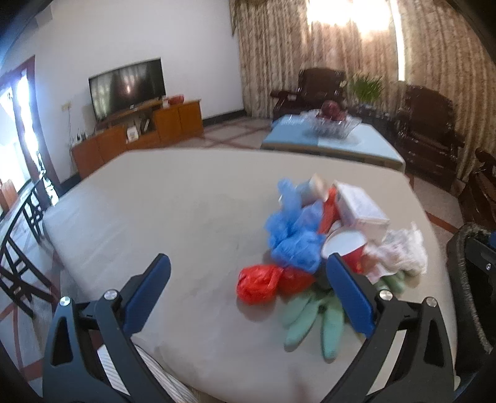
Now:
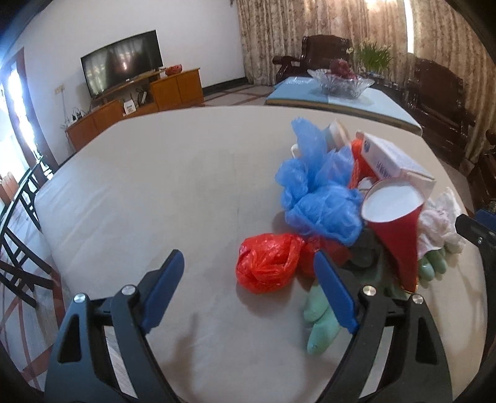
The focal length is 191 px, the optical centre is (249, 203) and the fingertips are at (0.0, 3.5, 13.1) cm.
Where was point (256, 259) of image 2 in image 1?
[250, 281]
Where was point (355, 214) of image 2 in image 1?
[317, 252]
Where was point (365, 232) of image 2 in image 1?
[323, 264]
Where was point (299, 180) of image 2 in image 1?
[280, 229]
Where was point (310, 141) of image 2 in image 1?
[290, 200]
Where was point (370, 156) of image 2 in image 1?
[340, 205]
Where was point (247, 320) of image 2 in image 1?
[244, 324]
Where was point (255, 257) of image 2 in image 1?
[250, 280]
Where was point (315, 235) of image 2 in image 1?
[289, 266]
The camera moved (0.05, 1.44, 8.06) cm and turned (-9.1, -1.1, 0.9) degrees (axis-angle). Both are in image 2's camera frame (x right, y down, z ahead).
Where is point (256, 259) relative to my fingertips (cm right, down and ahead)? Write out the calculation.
Same point in image 1: (250, 281)
Lens distortion: too large to triangulate
Depth ~ 14.9 cm
Right of the camera = (x - centre x) * depth / focal length = (256 - 249) * 14.9 / 191 = 0.5 cm
Down from the camera = (y - centre y) * depth / focal length = (259 - 203) * 14.9 / 191 = 4.4 cm
Offset = (right, down, depth) - fingertips = (0.5, 4.4, 14.9) - (0.0, 3.5, 13.1) = (0.5, 0.9, 1.8) cm
Would the fingertips close on that exact spot? no
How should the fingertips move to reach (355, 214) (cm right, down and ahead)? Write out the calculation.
Same point in image 1: (317, 252)
Lens distortion: too large to triangulate
Depth ~ 14.3 cm
Right of the camera ~ 8.8 cm
Down from the camera ~ 0.9 cm
Offset = (right, down, depth) - fingertips = (8.8, 0.9, 14.3) - (0.0, 3.5, 13.1) = (8.8, -2.6, 1.2) cm
Would the fingertips close on that exact spot? no
